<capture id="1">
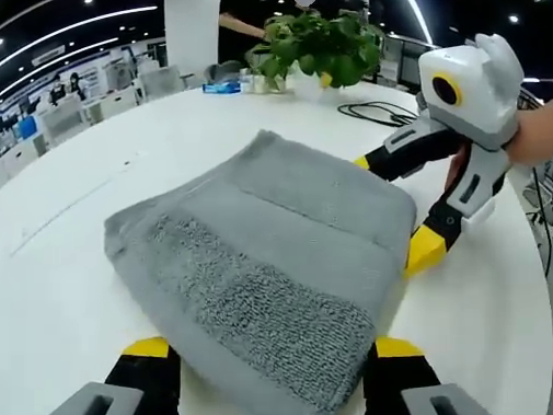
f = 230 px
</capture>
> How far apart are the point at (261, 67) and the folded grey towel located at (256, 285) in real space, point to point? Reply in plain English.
About 648 mm, straight-line.
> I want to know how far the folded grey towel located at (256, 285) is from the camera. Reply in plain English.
Looks like 103 mm.
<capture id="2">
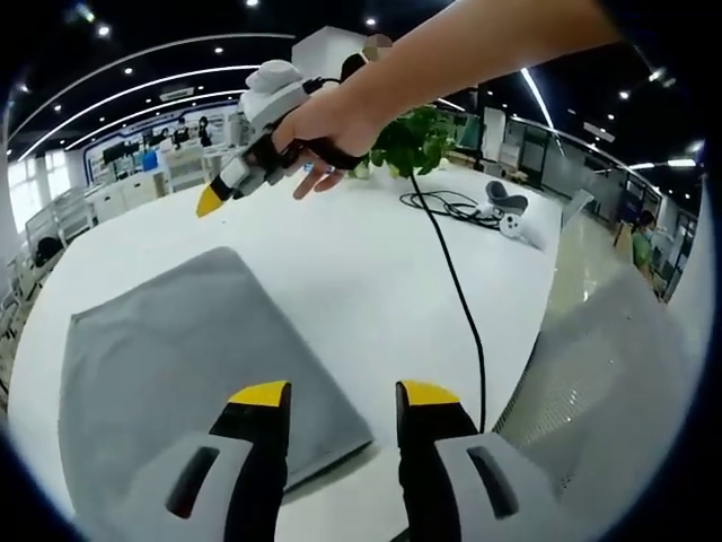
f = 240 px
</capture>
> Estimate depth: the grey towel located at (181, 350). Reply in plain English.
About 196 mm from the camera.
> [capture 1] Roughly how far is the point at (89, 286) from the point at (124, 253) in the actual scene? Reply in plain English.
The distance is about 61 mm.
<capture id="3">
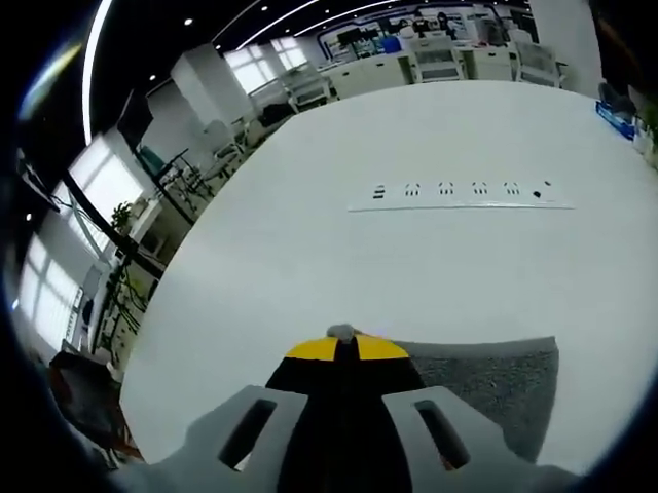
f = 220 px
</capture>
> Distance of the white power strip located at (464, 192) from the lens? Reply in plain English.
That's 229 mm.
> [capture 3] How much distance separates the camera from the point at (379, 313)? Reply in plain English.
The point at (379, 313) sits about 184 mm away.
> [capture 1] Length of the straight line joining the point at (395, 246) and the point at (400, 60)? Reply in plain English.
approx 6888 mm
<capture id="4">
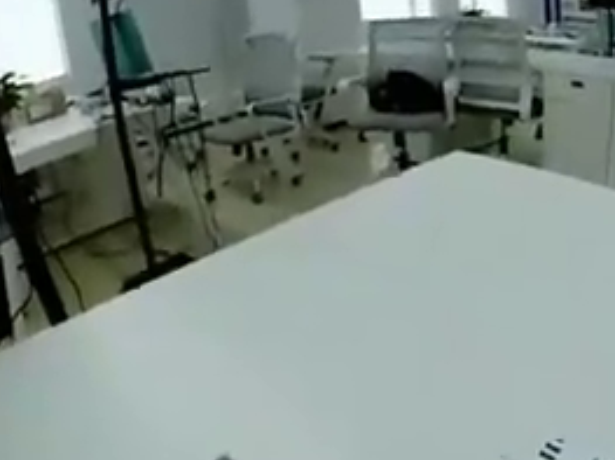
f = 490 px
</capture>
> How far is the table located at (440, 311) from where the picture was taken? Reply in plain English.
Depth: 498 mm.
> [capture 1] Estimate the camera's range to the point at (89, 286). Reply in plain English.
133 mm.
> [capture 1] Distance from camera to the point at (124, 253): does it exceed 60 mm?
yes
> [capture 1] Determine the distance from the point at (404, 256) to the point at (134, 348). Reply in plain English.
Somewhere around 154 mm.
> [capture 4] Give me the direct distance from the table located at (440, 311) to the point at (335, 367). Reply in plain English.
My estimate is 136 mm.
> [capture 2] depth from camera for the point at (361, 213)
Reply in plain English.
537 mm.
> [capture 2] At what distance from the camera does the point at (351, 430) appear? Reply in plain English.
Approximately 156 mm.
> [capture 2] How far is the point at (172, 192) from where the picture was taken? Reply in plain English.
Around 1930 mm.
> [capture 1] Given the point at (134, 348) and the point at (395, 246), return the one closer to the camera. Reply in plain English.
the point at (134, 348)
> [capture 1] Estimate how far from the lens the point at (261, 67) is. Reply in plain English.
578 mm.
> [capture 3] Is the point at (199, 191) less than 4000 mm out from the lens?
yes
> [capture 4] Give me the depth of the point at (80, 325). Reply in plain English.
The point at (80, 325) sits about 528 mm away.
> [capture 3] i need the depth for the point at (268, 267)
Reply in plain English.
Around 274 mm.
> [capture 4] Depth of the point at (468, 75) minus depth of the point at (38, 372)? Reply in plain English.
2145 mm farther.
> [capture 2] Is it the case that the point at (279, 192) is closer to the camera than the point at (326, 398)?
no
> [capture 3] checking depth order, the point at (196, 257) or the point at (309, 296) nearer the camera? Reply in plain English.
The point at (309, 296) is nearer the lens.
